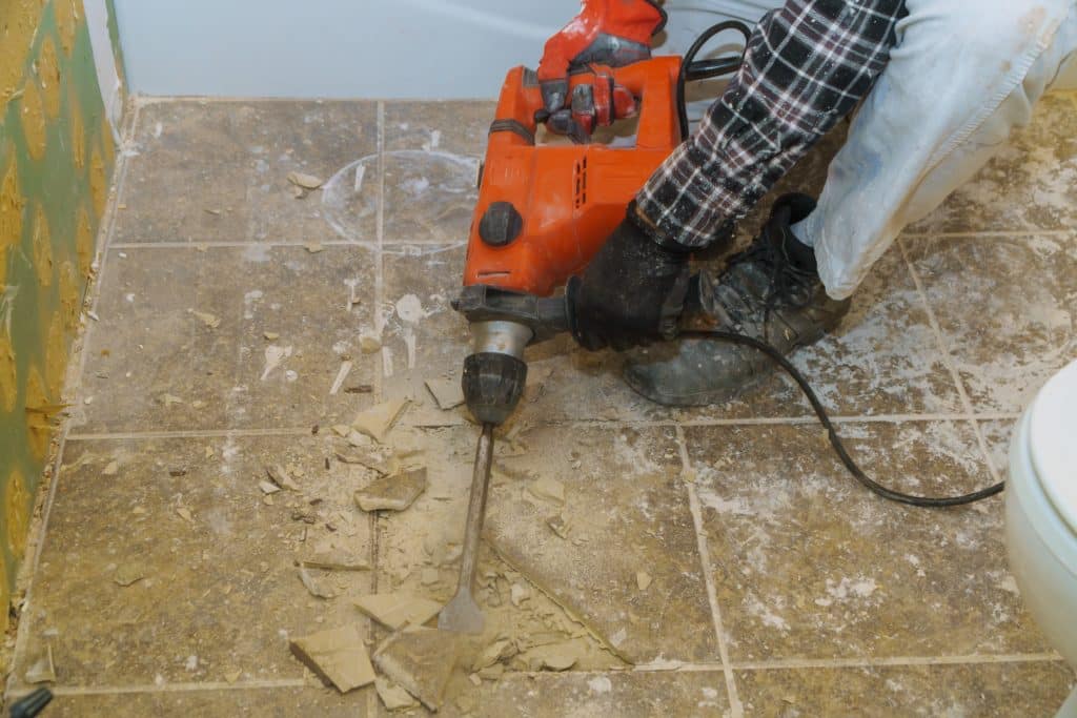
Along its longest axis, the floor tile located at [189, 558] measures 1 foot.
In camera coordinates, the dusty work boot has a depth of 6 feet.
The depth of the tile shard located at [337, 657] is 5 feet.
